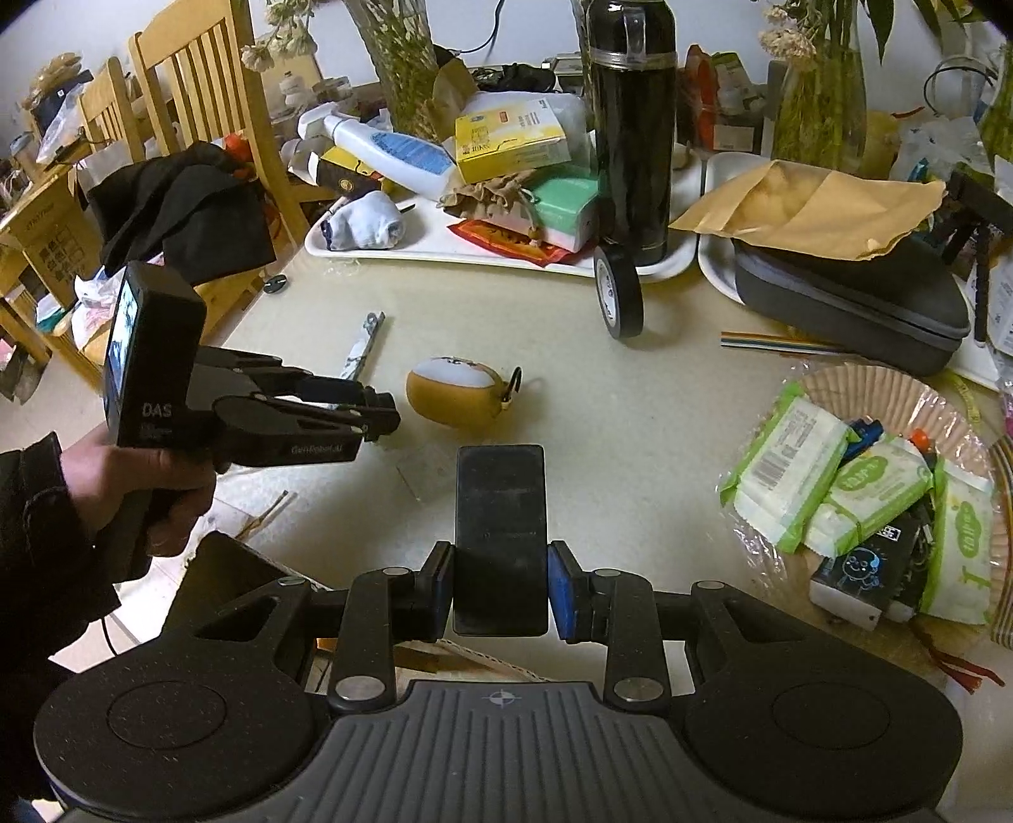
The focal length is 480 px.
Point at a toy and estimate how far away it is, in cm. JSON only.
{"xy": [456, 395], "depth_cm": 30.5}
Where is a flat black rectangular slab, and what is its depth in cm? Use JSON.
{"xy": [499, 506], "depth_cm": 14.7}
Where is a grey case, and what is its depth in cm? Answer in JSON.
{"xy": [849, 304], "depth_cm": 25.6}
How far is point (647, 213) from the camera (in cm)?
35.3
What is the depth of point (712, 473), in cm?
29.3
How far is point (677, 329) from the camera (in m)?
0.359
